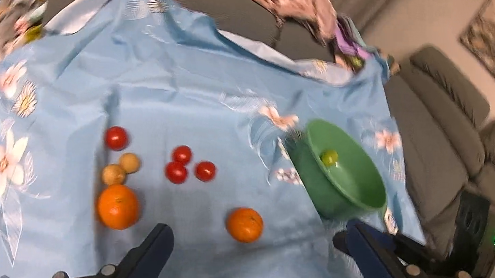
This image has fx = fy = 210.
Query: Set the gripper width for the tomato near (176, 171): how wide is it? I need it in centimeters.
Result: 3.0
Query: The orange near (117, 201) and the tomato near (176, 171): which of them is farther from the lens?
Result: tomato
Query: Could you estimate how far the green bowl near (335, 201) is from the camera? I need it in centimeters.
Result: 28.7
